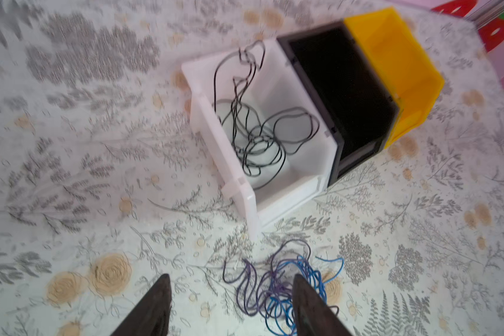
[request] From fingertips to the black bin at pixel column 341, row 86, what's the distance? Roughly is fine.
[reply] approximately 32 centimeters
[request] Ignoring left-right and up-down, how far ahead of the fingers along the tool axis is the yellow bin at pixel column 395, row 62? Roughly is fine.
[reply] approximately 31 centimeters
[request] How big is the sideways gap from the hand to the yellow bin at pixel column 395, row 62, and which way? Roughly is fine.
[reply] right: 28 centimeters
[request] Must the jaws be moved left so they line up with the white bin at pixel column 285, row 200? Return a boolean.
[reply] false
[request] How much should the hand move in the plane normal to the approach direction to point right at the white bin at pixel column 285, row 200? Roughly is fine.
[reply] right: 6 centimeters; down: 4 centimeters
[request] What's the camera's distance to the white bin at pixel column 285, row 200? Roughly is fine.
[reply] approximately 23 centimeters
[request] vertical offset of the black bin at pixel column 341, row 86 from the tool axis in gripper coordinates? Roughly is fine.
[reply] up: 6 centimeters
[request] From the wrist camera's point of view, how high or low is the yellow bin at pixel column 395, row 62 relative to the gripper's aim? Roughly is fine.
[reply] up: 9 centimeters
